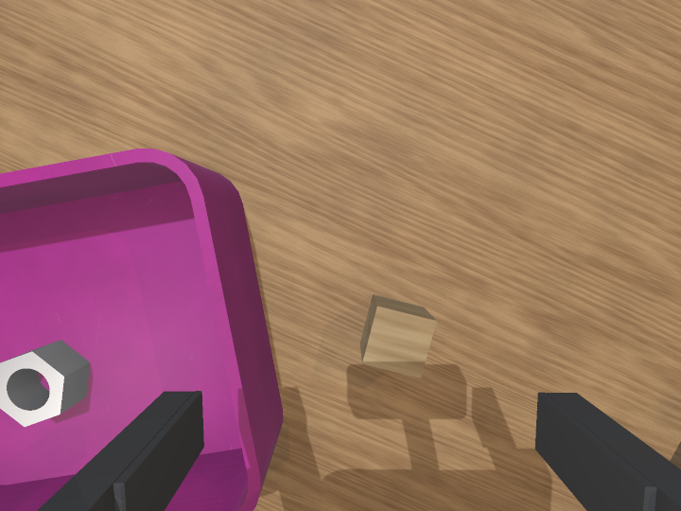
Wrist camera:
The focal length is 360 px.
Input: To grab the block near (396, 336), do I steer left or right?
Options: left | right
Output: right
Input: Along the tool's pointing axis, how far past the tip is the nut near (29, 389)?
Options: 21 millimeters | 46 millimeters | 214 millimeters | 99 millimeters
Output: 99 millimeters
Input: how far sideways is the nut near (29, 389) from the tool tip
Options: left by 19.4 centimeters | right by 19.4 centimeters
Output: left by 19.4 centimeters
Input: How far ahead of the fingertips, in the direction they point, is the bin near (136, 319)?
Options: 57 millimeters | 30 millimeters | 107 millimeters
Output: 107 millimeters
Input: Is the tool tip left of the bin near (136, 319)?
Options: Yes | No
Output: No
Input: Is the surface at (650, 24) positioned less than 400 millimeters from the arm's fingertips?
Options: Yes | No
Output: Yes
